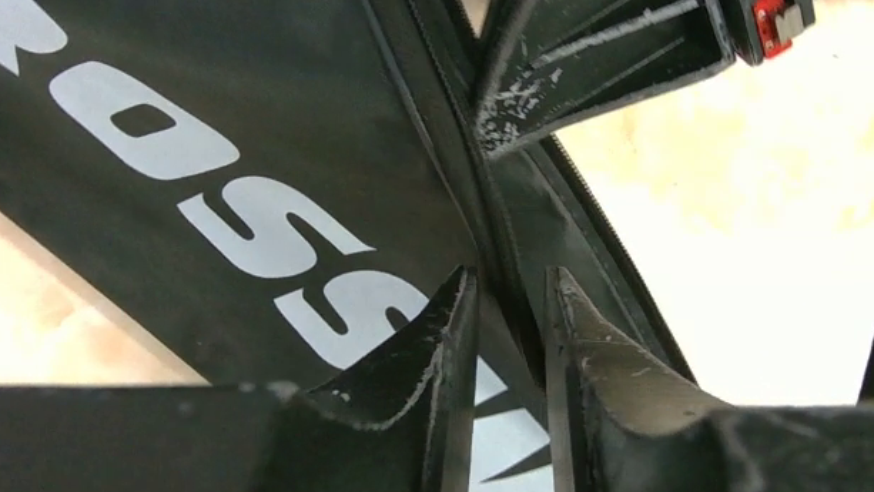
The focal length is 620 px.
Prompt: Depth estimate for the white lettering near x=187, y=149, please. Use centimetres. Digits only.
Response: 21.9

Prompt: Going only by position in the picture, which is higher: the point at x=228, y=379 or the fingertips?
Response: the fingertips

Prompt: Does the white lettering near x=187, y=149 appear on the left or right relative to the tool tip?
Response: left

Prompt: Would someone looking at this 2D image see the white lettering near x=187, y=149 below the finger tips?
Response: no

